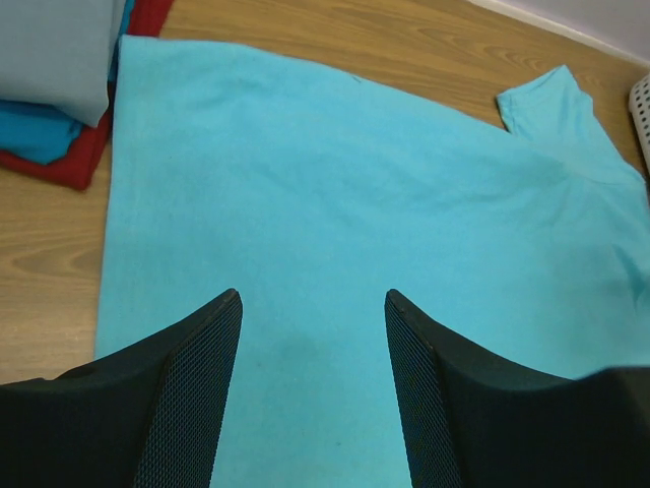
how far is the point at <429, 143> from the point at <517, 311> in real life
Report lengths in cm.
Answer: 17.3 cm
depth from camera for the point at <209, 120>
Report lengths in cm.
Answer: 28.3 cm
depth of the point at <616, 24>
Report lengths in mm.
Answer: 560 mm
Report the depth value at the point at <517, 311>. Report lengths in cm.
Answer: 35.9 cm
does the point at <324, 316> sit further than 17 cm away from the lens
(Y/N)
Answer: Y
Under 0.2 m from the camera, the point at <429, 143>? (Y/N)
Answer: N
